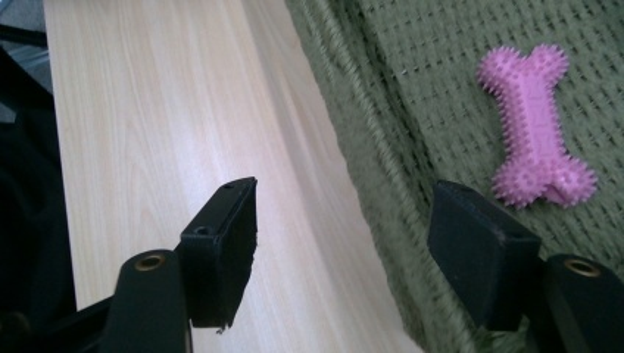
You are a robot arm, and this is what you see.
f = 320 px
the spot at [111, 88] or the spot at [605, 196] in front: the spot at [605, 196]
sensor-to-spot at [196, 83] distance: 29.4 centimeters
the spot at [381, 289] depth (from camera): 22.8 centimeters
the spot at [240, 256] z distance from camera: 8.2 centimeters
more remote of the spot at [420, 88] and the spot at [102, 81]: the spot at [102, 81]
